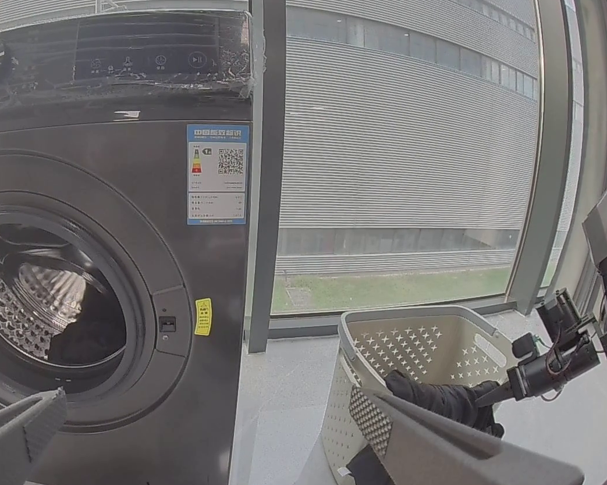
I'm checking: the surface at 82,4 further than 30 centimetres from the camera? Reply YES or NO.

YES

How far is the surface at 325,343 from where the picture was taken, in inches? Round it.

46 inches

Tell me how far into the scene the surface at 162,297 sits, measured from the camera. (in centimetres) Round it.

34 centimetres

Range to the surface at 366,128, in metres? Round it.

1.05 metres

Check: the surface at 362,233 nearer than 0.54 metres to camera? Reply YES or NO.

NO

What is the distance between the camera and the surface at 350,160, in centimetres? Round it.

107 centimetres

